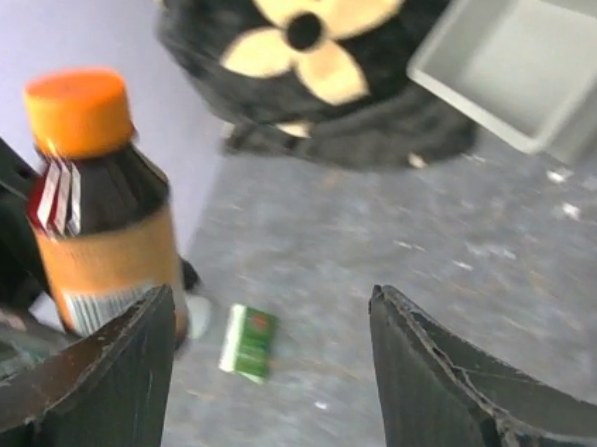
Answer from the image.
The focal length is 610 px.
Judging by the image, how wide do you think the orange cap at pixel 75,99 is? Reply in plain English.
Width-wise, the orange cap at pixel 75,99 comes in at 2.7 cm.
